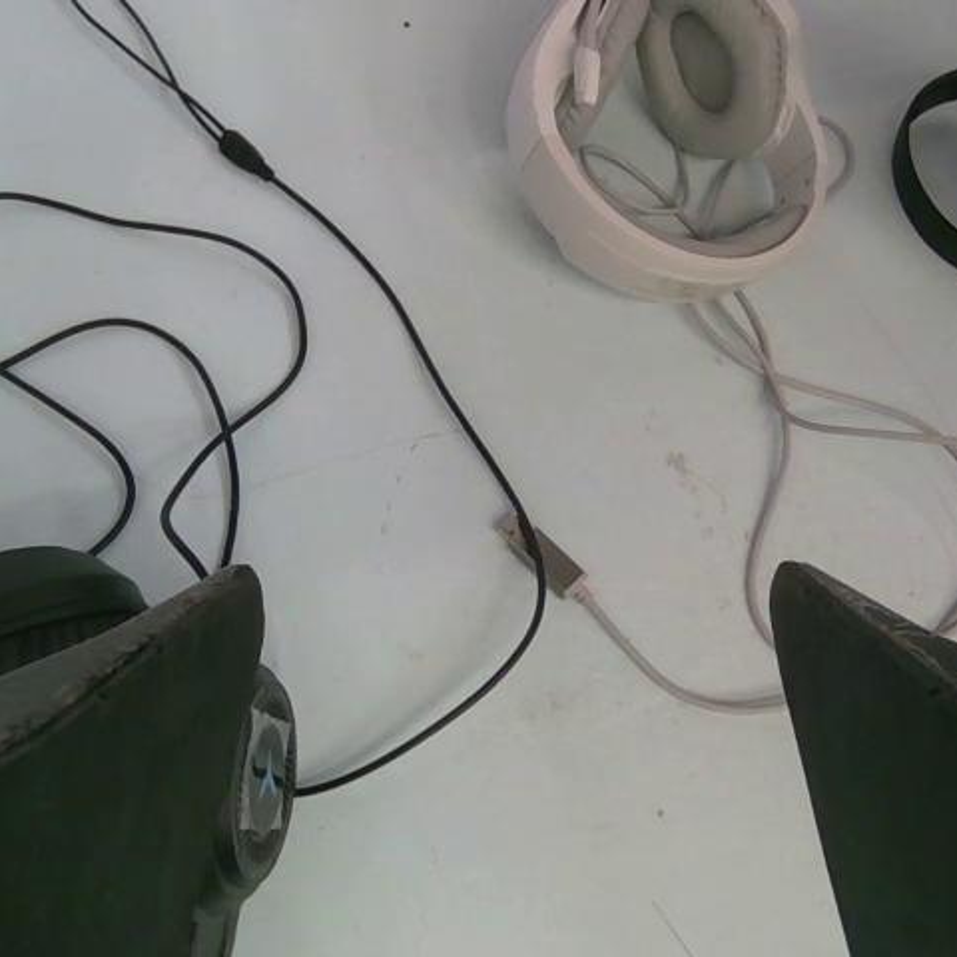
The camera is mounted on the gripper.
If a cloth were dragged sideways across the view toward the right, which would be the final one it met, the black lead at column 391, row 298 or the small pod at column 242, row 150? the black lead
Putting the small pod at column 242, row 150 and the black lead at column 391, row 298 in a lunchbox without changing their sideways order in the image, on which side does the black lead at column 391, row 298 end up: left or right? right
